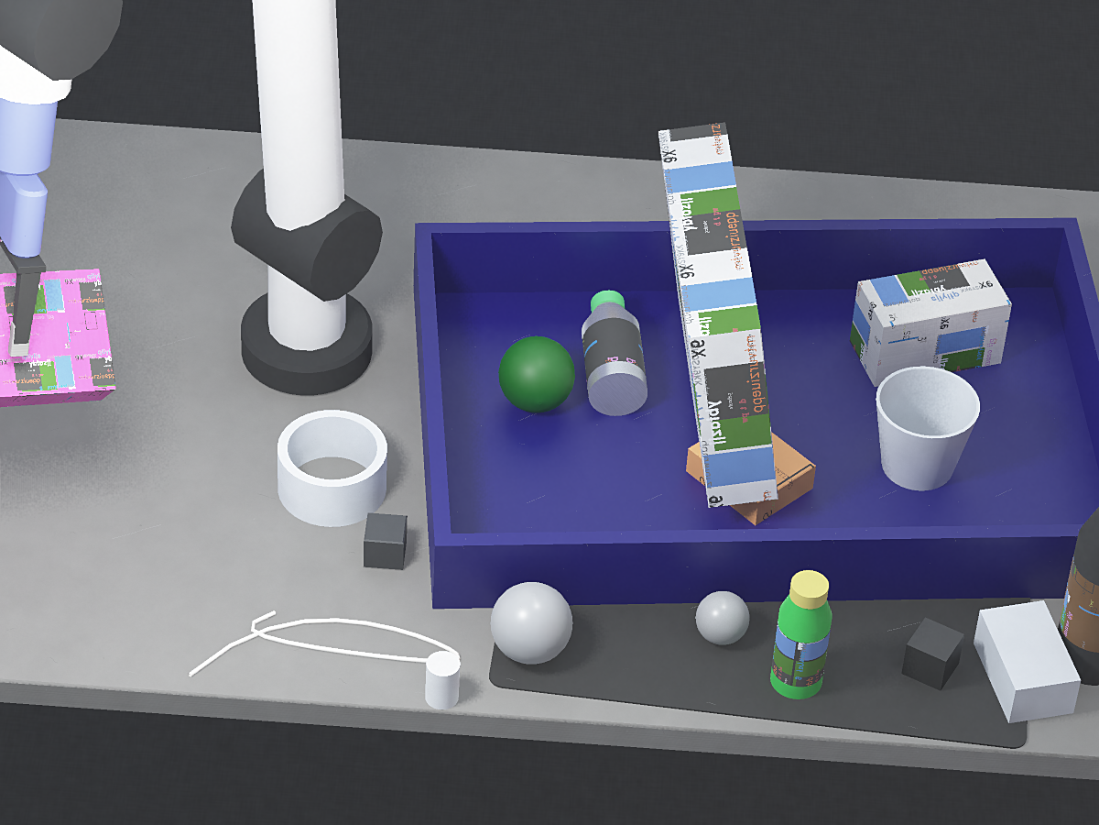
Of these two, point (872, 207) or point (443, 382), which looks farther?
point (872, 207)

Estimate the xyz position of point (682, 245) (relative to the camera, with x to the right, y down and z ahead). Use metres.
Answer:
(0.111, -0.140, 2.977)

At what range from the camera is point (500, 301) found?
10.559 feet

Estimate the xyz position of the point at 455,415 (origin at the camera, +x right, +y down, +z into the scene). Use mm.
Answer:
(-82, 3, 3108)

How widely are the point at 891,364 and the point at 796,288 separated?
14.6 centimetres

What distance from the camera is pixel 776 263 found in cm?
322.5

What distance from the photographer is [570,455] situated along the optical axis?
3080 mm

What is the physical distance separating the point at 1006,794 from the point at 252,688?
1.090 meters

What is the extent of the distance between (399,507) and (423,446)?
0.224 ft

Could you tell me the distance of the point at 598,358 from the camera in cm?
310.2

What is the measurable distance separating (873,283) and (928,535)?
0.309m

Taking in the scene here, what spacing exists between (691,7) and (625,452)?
64.28 inches

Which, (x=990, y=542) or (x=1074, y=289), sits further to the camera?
(x=1074, y=289)

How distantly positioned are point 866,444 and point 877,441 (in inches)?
0.42

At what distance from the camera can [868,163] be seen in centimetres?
440.5

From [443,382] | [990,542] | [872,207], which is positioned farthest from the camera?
[872,207]

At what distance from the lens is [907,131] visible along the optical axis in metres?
4.453

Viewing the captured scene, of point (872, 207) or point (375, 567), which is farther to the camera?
point (872, 207)

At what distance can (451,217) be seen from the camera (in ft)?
10.836

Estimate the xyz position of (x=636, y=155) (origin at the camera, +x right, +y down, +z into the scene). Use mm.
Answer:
(107, -317, 4395)

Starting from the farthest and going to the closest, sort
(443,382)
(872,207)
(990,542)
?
(872,207) → (443,382) → (990,542)

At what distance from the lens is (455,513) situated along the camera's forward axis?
3022 millimetres

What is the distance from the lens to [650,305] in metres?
3.224
